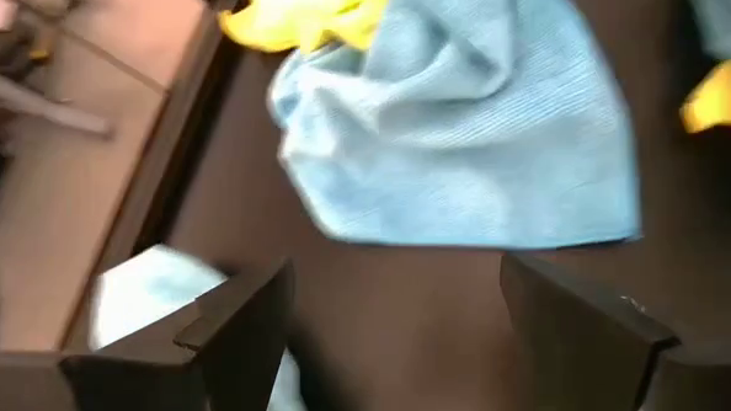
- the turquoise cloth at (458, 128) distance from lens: 20.5 centimeters
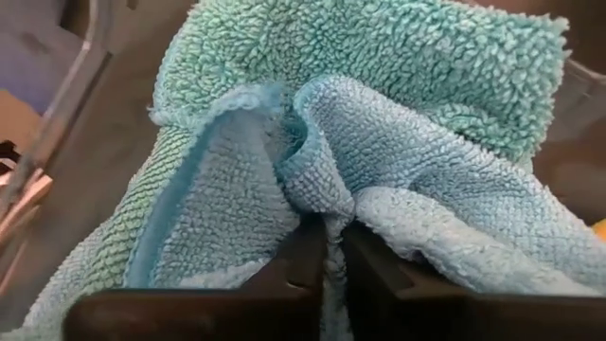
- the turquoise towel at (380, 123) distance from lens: 8.9 centimeters
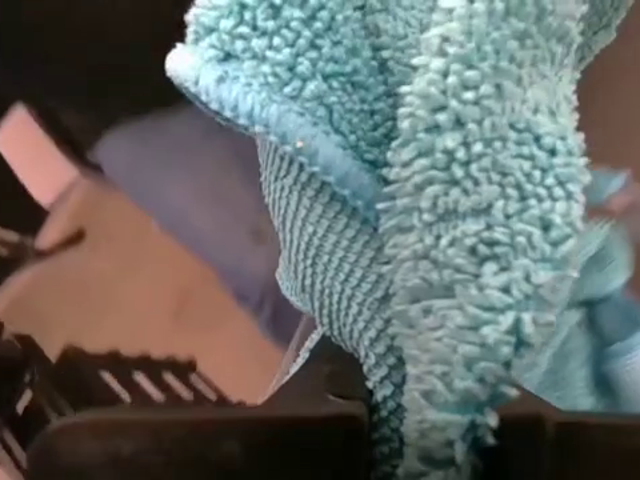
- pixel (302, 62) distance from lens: 8.0 centimeters
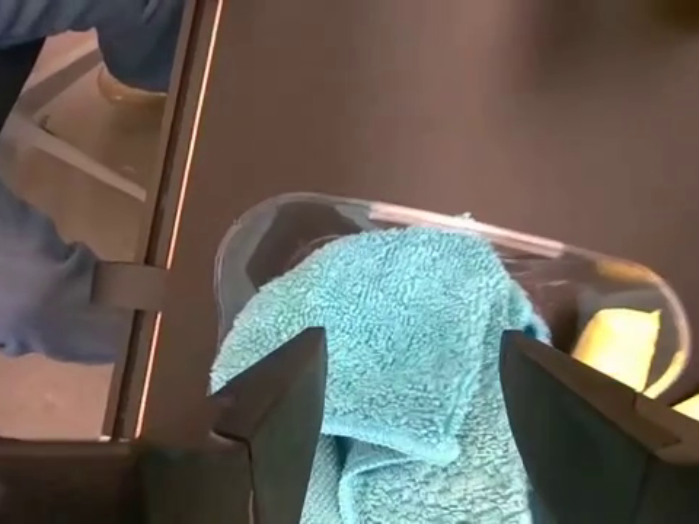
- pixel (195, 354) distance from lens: 27.2 centimeters
